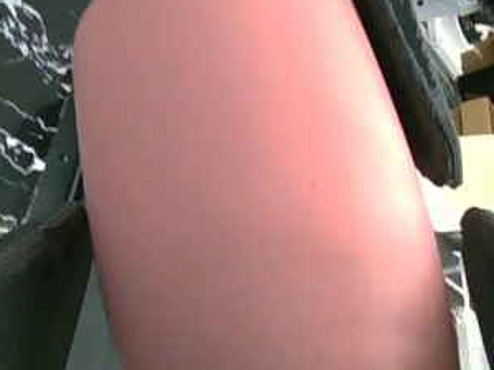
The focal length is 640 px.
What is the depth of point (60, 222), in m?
0.124
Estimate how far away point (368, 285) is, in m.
0.103
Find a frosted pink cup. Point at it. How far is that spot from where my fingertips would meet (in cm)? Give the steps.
Where the fingertips would meet: at (279, 216), depth ≈ 14.9 cm
Frosted pink cup: at (269, 257), depth ≈ 10.3 cm
Ahead = object depth - fingertip depth = 10.3 - 14.9 = -4.6 cm
Right of the fingertips ≈ -0.1 cm
Down from the fingertips ≈ 0.1 cm
Straight-line distance = √(ahead² + right² + down²) = √((-4.6)² + (-0.1)² + 0.1²) = 4.6 cm
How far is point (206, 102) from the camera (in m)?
0.113
